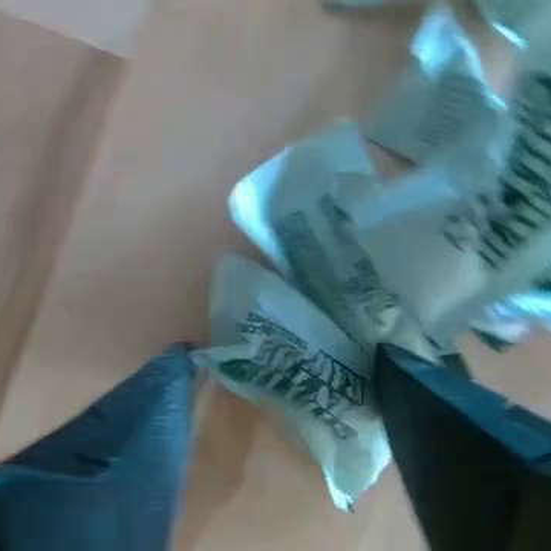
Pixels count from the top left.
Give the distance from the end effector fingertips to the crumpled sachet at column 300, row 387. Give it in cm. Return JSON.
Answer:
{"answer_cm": 1.6}
